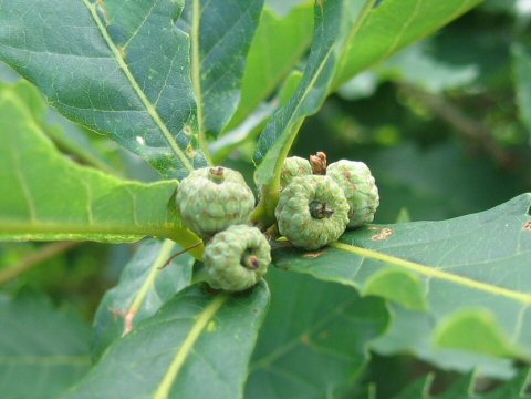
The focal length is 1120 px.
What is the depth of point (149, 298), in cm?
19.6
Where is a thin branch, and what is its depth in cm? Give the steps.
Location: (460, 122)
Edges: (402, 83), (512, 161)
Size in pixels = √((512 − 402)² + (161 − 83)²) = 135 px
True size ≈ 4.2 cm
Depth = focal length × true size ÷ size in pixels = 1120 × 4.2 ÷ 135 = 34.8 cm
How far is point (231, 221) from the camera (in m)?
0.171
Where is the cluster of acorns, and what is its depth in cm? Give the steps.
Location: (295, 213)
Edges: (196, 233), (375, 186)
Size in pixels = √((375 − 196)² + (233 − 186)²) = 185 px
True size ≈ 2.9 cm
Depth = focal length × true size ÷ size in pixels = 1120 × 2.9 ÷ 185 = 17.6 cm
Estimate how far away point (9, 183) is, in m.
0.148
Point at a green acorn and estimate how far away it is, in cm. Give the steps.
Location: (214, 200)
Edges: (177, 205), (252, 194)
Size in pixels = √((252 − 177)² + (205 − 194)²) = 76 px
True size ≈ 1.2 cm
Depth = focal length × true size ÷ size in pixels = 1120 × 1.2 ÷ 76 = 17.7 cm
